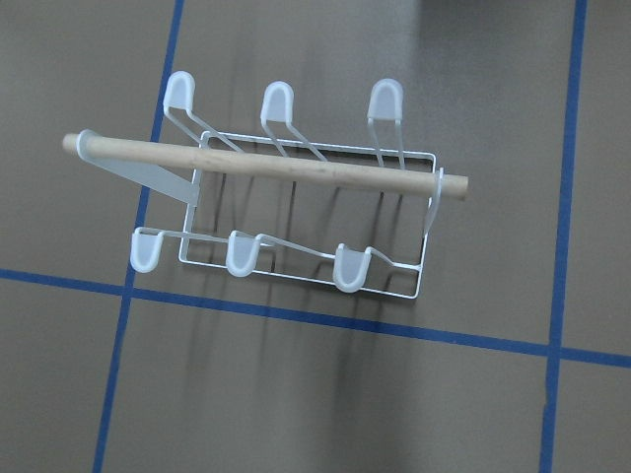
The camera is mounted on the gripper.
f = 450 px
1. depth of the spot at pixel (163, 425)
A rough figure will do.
17 inches
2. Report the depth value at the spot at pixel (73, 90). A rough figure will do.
20 inches
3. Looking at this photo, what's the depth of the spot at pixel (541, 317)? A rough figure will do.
15 inches
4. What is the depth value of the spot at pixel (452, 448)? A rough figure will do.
15 inches
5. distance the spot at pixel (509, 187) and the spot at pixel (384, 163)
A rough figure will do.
4 inches
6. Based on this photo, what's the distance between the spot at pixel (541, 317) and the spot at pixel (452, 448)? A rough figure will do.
5 inches
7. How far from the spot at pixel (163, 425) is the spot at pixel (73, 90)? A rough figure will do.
14 inches
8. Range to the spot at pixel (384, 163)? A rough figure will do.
17 inches
